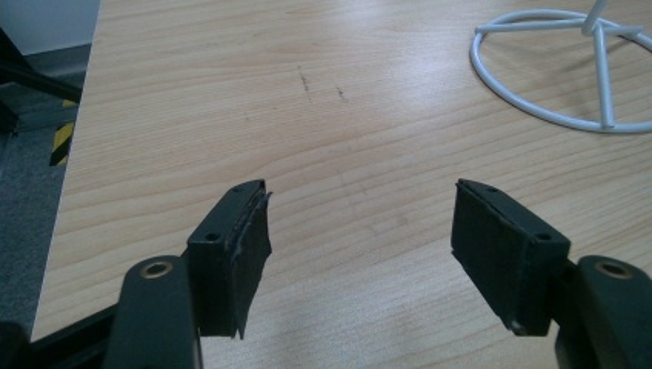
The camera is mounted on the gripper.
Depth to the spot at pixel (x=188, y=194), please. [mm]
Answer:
approx. 178 millimetres
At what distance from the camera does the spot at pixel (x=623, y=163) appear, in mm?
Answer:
approx. 181 millimetres
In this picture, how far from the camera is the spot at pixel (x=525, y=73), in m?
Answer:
approx. 0.230 metres
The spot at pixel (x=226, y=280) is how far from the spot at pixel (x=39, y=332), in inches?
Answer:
approx. 4.9 inches
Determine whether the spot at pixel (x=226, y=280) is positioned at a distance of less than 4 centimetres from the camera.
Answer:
no
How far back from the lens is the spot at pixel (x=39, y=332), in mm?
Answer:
approx. 135 millimetres
